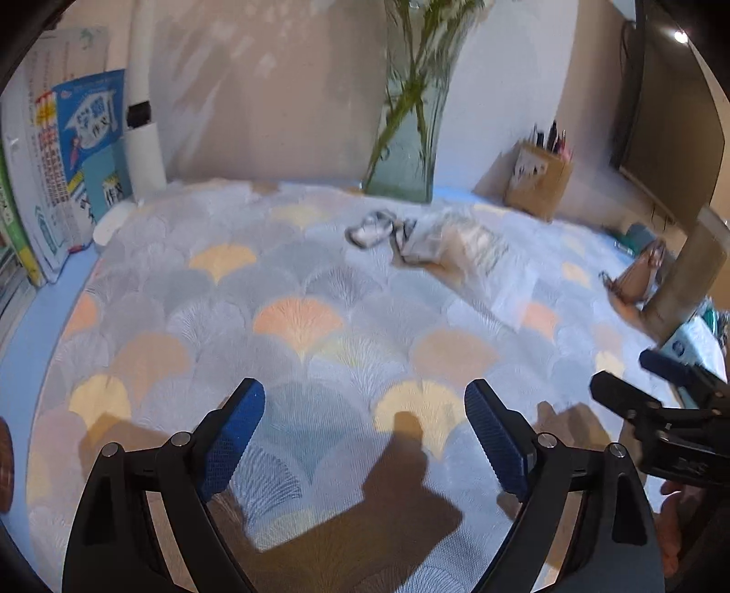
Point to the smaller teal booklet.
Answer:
[112,189]

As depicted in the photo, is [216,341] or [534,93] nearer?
[216,341]

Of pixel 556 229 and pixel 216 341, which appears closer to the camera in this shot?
pixel 216 341

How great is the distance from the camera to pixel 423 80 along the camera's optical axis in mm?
230

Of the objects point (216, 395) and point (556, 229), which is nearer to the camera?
point (216, 395)

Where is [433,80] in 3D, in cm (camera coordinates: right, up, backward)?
(8.0, 24.8, -23.0)

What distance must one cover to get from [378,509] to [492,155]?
18.72 inches

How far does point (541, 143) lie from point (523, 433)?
450mm

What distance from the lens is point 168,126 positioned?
25.5 centimetres

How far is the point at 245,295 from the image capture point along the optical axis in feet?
0.596

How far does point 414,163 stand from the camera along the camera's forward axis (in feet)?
1.027

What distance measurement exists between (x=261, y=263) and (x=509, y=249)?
0.685ft

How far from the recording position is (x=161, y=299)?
0.166 metres

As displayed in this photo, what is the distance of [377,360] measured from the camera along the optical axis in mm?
161

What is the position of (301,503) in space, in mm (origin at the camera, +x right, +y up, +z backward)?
(-27, -88, -99)

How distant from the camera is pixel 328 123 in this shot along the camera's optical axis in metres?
0.313

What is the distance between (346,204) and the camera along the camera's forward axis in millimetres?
294

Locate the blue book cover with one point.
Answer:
[91,123]

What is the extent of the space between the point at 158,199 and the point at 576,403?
1.425 feet
